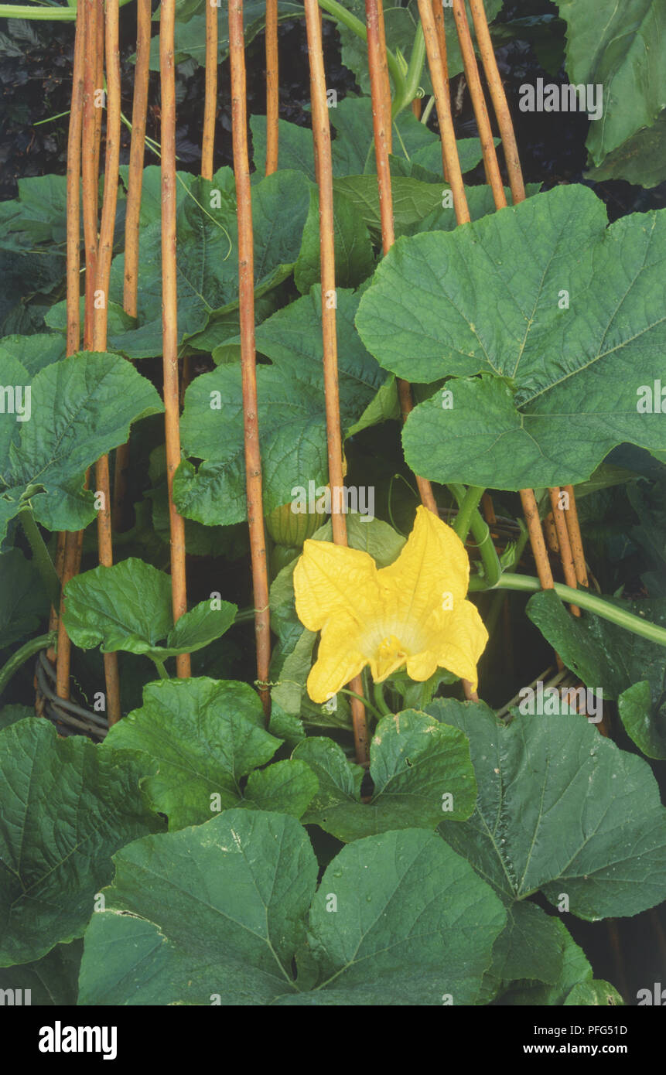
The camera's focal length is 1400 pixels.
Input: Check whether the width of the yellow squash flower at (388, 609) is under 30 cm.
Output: Yes
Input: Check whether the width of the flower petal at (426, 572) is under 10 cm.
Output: Yes
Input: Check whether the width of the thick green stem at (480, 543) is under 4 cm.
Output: Yes
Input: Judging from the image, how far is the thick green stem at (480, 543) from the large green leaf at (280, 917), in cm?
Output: The distance is about 34.4 cm.
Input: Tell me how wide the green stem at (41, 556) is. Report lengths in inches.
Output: Maybe 0.5 in.
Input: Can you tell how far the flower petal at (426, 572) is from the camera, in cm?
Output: Around 109.4 cm.
